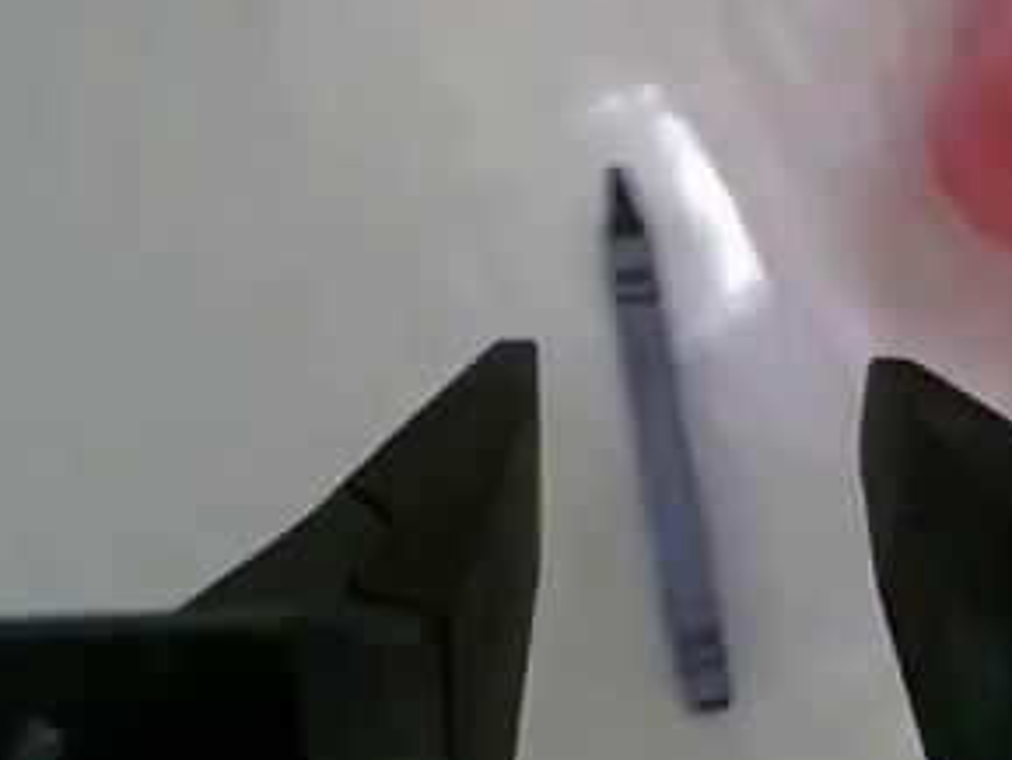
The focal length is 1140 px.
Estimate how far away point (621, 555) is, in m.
0.219
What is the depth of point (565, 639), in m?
0.215
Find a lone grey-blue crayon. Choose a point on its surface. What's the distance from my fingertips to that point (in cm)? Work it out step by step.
Where the fingertips would meet: pixel (708, 409), depth ~ 10.9 cm
Lone grey-blue crayon: pixel (663, 439), depth ~ 22.4 cm
Ahead = object depth - fingertip depth = 22.4 - 10.9 = 11.5 cm
Right of the fingertips ~ 0.2 cm
Down from the fingertips ~ 2.6 cm
Total distance = sqrt(ahead**2 + right**2 + down**2) = sqrt(11.5**2 + 0.2**2 + 2.6**2) = 11.8 cm
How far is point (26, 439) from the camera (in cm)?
22.2
